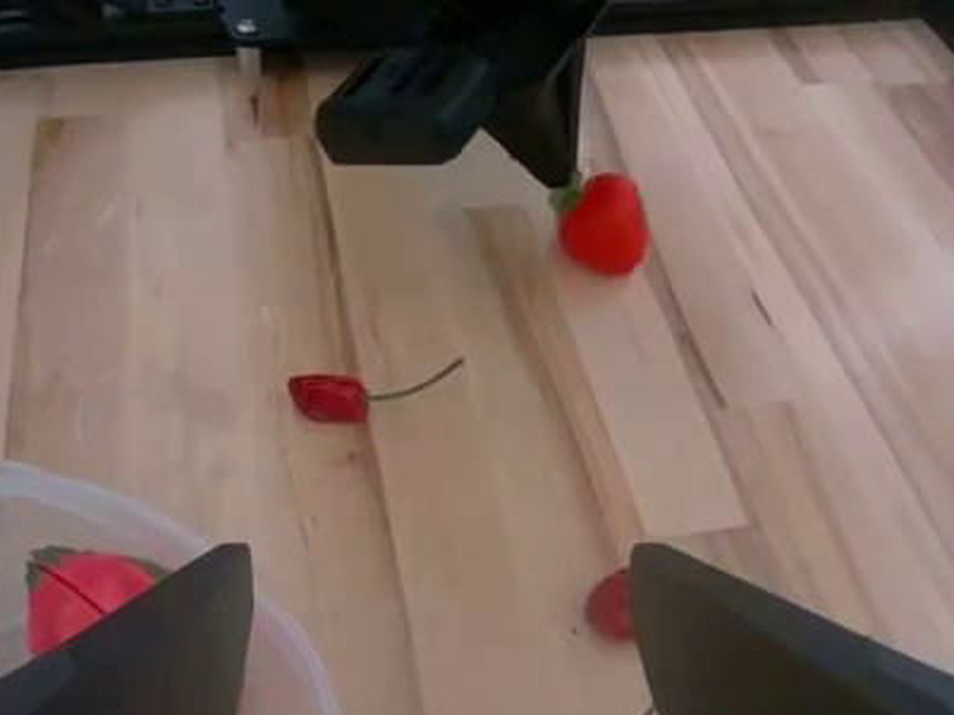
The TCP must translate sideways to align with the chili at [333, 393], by 3 cm to the left.
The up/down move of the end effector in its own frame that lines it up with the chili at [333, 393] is 3 cm down.
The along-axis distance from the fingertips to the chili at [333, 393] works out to 19 cm.
